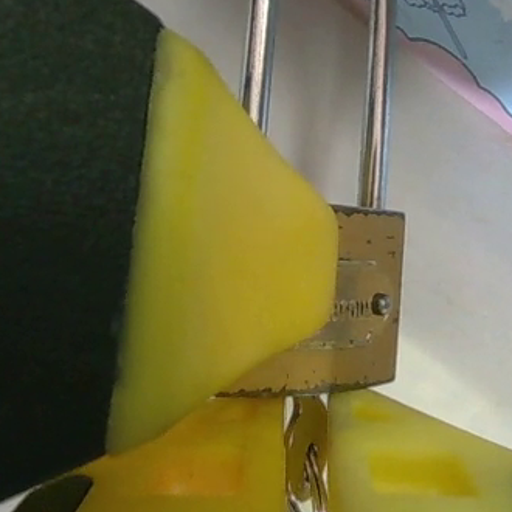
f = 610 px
To get the brass padlock at column 357, row 303 to the horizontal middle of the wrist-camera image, which way does it need to be moved sideways? Format: JSON

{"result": "left"}

Looking through the camera, how would the brass padlock at column 357, row 303 have to move, left/right, up/down and forward/back, to end up at the small silvery key at column 303, row 442? (in metres) No need to be exact. Count right and up and forward as positive. Format: JSON

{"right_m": -0.01, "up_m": -0.02, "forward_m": 0.00}

